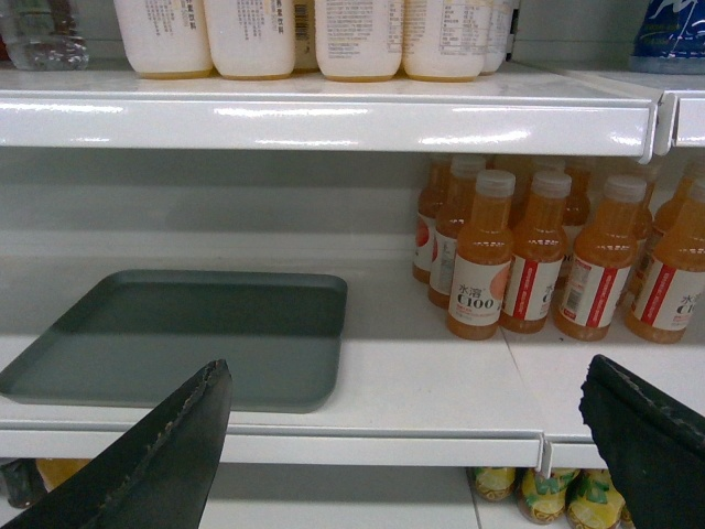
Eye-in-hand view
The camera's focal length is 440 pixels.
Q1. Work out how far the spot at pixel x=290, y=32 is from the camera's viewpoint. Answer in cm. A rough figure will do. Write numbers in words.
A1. thirty-one centimetres

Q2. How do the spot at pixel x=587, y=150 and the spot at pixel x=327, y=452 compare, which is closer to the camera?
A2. the spot at pixel x=587, y=150

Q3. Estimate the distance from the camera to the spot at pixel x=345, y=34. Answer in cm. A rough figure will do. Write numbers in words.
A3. thirty centimetres

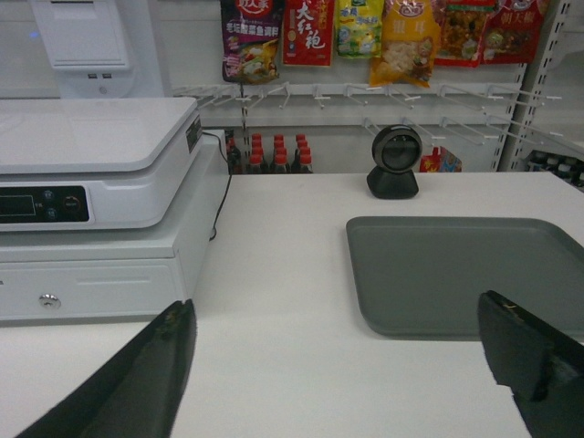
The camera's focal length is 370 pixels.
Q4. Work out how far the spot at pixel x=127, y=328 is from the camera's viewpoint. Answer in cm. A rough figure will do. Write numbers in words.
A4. forty-one centimetres

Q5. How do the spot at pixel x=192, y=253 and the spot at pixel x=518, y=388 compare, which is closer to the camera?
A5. the spot at pixel x=518, y=388

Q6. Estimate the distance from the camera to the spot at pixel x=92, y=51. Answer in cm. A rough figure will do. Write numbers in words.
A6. fifty-seven centimetres

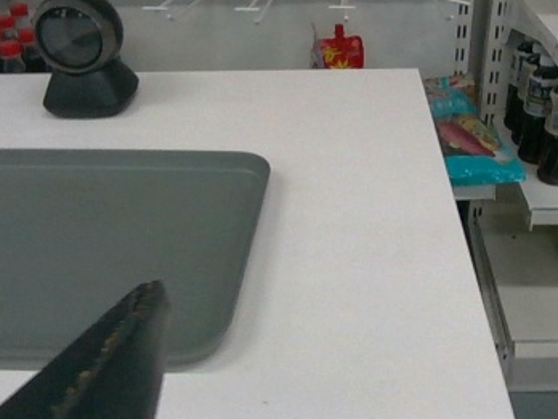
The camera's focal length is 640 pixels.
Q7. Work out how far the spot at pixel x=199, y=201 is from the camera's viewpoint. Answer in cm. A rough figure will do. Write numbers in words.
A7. fifty-seven centimetres

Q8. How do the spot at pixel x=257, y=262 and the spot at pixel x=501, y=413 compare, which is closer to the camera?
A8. the spot at pixel x=501, y=413

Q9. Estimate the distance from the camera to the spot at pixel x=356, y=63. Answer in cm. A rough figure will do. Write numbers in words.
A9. one hundred twenty-one centimetres

